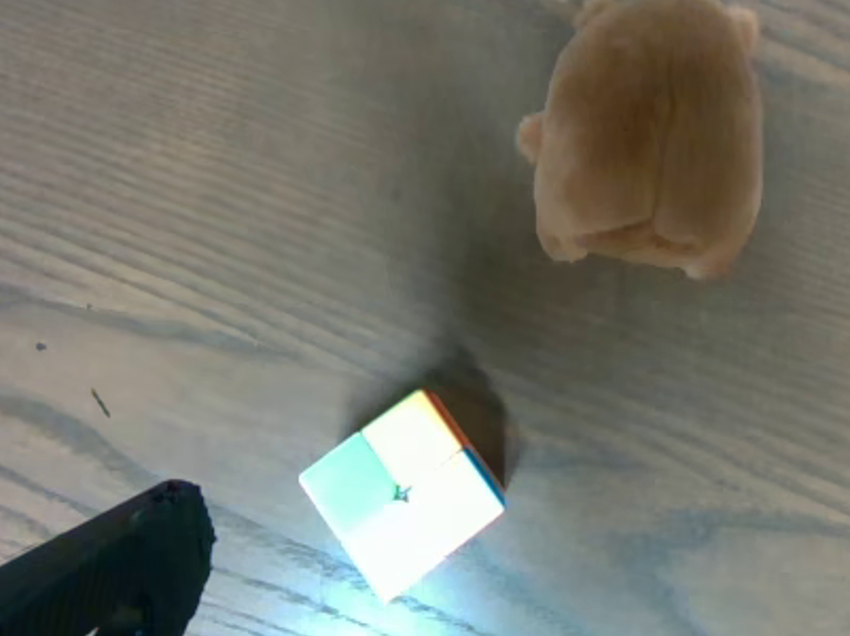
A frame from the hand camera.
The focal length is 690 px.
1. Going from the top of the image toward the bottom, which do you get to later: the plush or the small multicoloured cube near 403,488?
The small multicoloured cube
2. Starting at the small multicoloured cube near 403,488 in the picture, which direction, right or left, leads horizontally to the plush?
Right
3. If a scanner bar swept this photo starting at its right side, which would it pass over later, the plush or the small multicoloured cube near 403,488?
The small multicoloured cube
